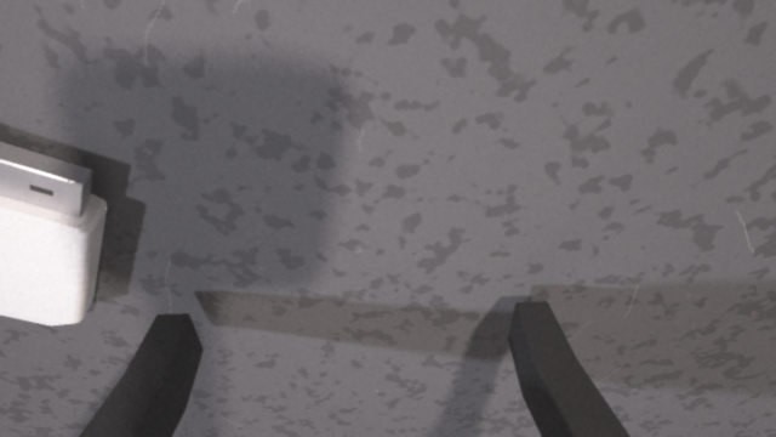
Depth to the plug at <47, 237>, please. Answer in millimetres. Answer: 95
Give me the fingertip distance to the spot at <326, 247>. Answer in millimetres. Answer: 21
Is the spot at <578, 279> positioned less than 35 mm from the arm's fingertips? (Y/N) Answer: N.
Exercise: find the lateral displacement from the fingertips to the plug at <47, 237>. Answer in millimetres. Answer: left: 54
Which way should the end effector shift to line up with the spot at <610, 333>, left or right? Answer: right
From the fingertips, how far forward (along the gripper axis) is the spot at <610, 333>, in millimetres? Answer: 7
